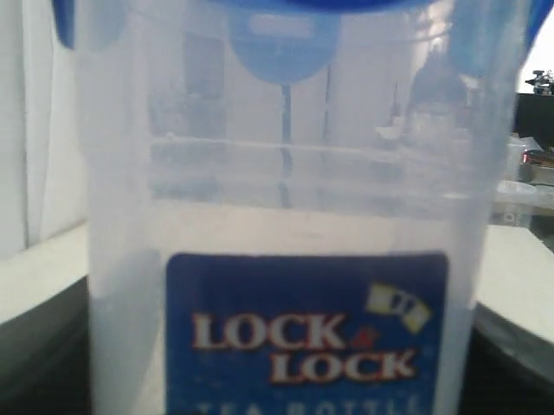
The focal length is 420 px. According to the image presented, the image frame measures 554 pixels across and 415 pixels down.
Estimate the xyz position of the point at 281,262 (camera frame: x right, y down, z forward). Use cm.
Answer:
(0.1, 1.2, 7.1)

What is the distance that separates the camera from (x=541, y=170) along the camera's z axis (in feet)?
3.383

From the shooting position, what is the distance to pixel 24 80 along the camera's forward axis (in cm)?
55.6

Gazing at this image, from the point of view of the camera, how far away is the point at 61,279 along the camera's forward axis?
48.3cm

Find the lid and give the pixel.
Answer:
[283,47]

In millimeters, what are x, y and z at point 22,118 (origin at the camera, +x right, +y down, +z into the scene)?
(-325, -91, 555)

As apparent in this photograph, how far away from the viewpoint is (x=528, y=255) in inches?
23.83

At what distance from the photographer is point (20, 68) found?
0.545 m

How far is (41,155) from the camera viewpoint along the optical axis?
612mm

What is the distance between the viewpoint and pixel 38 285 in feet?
1.535

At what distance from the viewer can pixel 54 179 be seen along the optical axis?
638mm
